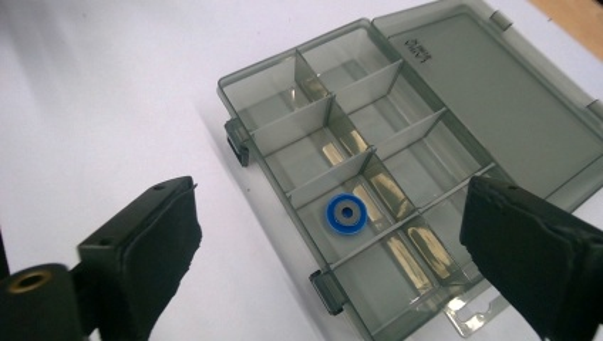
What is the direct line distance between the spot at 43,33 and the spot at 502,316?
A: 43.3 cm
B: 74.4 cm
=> A
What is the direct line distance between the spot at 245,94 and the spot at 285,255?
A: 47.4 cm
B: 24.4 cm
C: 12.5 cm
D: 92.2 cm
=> C
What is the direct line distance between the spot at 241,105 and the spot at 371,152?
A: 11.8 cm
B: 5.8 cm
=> A
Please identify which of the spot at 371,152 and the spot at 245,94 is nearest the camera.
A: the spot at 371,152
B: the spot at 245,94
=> A
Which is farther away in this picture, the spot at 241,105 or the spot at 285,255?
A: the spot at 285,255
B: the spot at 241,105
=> B
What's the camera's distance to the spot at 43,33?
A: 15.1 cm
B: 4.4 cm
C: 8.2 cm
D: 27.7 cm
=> D
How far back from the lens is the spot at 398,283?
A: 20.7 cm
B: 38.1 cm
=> A
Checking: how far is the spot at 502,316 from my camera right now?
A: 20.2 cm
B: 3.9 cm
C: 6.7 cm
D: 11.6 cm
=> A
